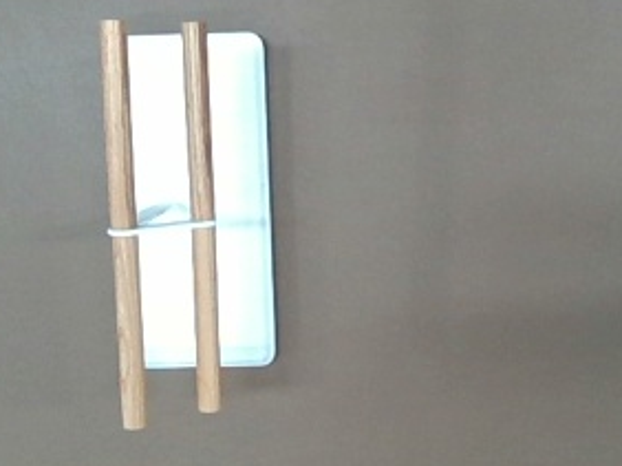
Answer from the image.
depth from camera for the white tray at [243, 204]
(1) 126.0 centimetres (2) 61.2 centimetres
(2) 61.2 centimetres

What's the z-distance of the surface at [192, 204] from the camera?
(1) 57.8 centimetres (2) 29.9 centimetres (3) 15.4 centimetres
(1) 57.8 centimetres

distance from camera to the surface at [587, 151]?
(1) 41.2 centimetres (2) 60.9 centimetres (3) 27.8 centimetres
(2) 60.9 centimetres

What's the z-distance of the surface at [67, 14] from the camera?
(1) 61.9 centimetres (2) 28.2 centimetres
(1) 61.9 centimetres

